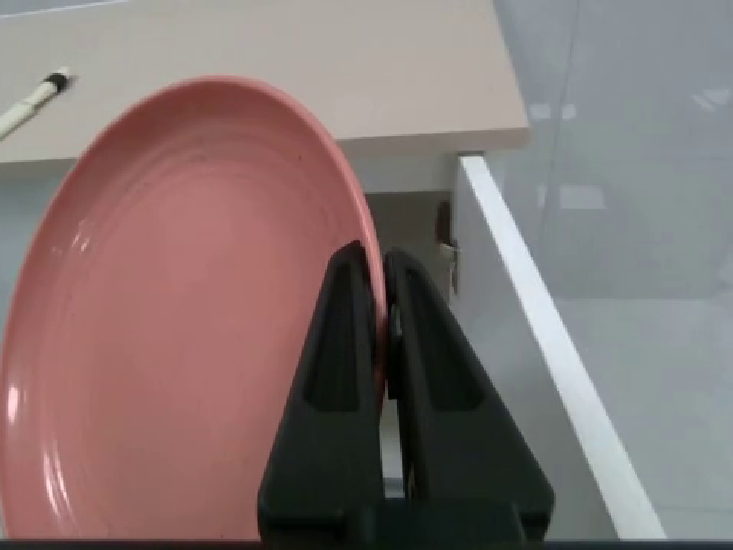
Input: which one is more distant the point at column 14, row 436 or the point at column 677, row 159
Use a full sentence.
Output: Measured from the camera, the farther of the point at column 14, row 436 and the point at column 677, row 159 is the point at column 677, row 159.
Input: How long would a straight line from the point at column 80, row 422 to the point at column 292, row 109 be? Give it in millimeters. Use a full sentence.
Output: The point at column 80, row 422 and the point at column 292, row 109 sit about 136 mm from each other.
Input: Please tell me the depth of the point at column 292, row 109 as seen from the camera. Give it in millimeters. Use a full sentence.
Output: The photo places the point at column 292, row 109 at a depth of 137 mm.
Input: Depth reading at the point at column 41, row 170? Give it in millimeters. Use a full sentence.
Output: From where the picture was taken, the point at column 41, row 170 is about 415 mm away.
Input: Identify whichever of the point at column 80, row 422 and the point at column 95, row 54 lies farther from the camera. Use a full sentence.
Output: Seen from the camera, of the point at column 80, row 422 and the point at column 95, row 54 the further one is the point at column 95, row 54.
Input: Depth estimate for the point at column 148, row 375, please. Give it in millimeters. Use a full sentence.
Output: The photo places the point at column 148, row 375 at a depth of 167 mm.
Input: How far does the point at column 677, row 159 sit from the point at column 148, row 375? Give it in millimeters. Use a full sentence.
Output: Going straight from the point at column 148, row 375 to the point at column 677, row 159 covers 1091 mm.
